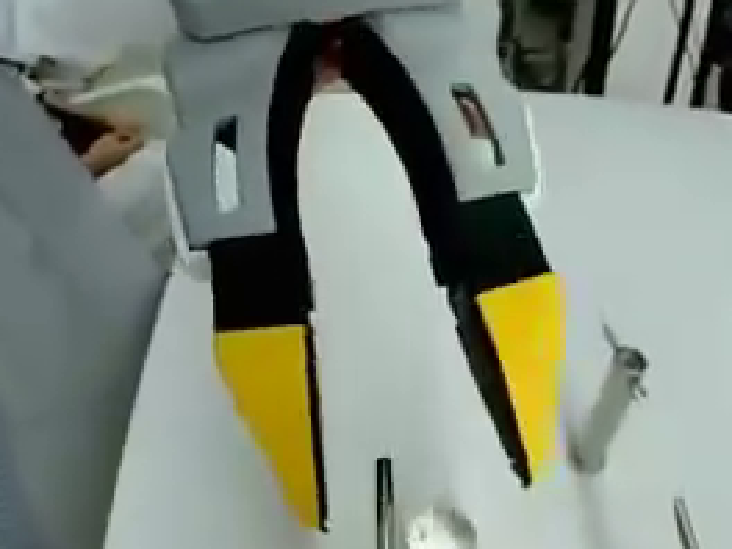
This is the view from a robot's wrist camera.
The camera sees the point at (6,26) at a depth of 23.5 cm.
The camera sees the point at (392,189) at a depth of 40.4 cm.
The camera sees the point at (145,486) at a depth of 22.3 cm.
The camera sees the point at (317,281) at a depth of 32.6 cm.
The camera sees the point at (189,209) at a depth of 13.4 cm.
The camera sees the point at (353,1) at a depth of 13.8 cm.
